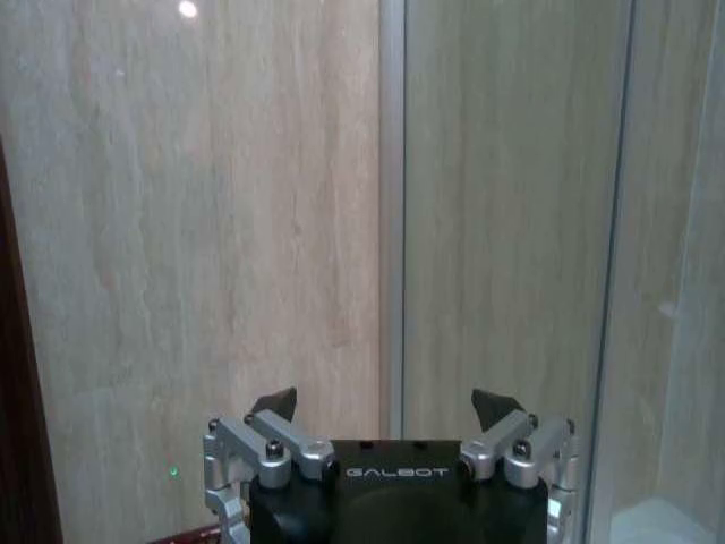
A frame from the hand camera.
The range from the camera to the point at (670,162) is 24.5 cm.
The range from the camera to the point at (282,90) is 54.2 cm.
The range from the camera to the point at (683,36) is 23.5 cm.
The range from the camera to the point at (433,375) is 64.7 cm.
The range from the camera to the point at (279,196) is 56.3 cm.
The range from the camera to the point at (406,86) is 55.6 cm.
